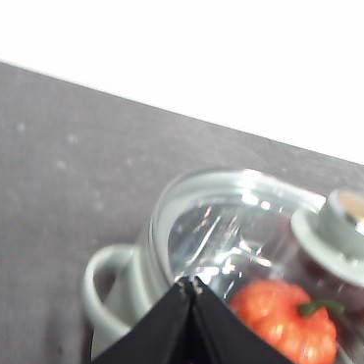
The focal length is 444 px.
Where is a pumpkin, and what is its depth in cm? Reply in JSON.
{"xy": [286, 323], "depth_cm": 30.4}
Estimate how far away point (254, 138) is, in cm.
91.1
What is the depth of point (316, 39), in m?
0.835
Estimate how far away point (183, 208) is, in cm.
33.0
